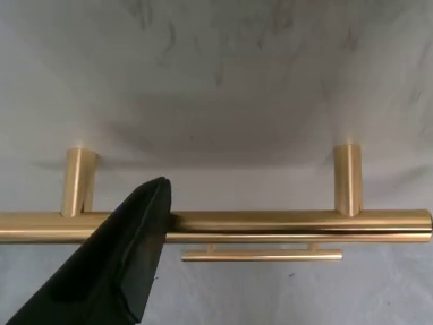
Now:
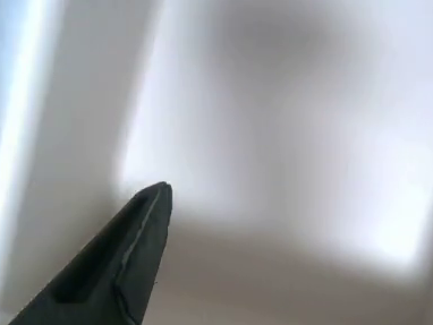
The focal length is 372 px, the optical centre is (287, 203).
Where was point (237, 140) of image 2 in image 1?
out of view
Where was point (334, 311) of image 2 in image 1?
out of view
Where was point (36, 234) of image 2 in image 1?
out of view
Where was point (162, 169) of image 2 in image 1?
out of view
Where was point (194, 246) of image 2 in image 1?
out of view
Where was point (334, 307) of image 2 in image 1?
out of view
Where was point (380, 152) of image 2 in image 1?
out of view
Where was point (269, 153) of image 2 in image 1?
out of view
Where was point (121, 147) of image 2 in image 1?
out of view
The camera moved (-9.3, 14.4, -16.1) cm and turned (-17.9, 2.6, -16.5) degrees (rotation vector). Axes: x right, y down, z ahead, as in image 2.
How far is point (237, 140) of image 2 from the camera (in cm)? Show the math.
Match in image 1: out of view, so can't triangulate
Depth: about 34.9 cm
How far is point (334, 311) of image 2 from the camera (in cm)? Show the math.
Match in image 1: out of view, so can't triangulate
Depth: about 36.8 cm
